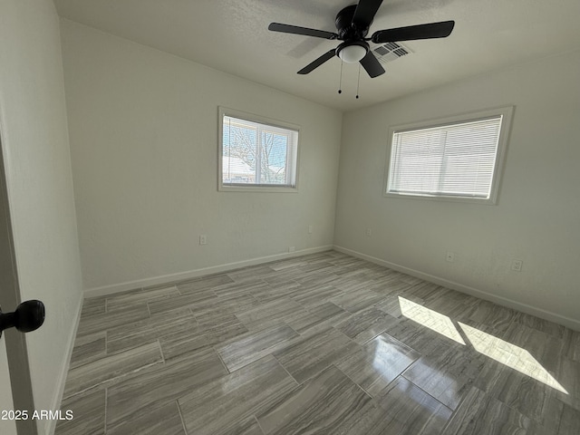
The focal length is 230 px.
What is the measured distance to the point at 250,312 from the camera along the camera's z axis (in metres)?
2.17

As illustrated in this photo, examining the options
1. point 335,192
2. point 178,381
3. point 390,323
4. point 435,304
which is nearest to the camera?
point 178,381

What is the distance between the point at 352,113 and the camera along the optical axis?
3.96 meters

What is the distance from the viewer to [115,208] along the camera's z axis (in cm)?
233

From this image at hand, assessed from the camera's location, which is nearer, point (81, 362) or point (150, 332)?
point (81, 362)

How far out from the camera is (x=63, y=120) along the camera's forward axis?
193 centimetres

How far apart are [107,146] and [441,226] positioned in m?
3.94

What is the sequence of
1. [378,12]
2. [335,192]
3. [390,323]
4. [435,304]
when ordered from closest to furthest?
1. [378,12]
2. [390,323]
3. [435,304]
4. [335,192]

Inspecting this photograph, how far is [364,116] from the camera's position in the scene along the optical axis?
3.78 m

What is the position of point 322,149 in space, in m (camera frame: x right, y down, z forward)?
(0.56, -1.17, 3.96)

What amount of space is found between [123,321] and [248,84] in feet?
9.74

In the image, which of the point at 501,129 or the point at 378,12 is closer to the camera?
the point at 378,12

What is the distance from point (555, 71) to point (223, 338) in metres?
3.85

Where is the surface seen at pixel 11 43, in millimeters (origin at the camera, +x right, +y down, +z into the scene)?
(-1172, -734, 958)

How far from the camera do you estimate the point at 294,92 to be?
3336mm

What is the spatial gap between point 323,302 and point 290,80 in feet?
8.96

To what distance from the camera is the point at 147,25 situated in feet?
6.56

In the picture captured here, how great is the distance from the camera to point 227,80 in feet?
9.29

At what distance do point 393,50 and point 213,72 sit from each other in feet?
6.51

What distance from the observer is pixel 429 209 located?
10.2 ft

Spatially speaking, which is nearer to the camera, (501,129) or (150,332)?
(150,332)

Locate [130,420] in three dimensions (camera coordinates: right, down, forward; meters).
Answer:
(-0.82, 1.04, 1.16)

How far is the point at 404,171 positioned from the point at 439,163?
0.46 meters
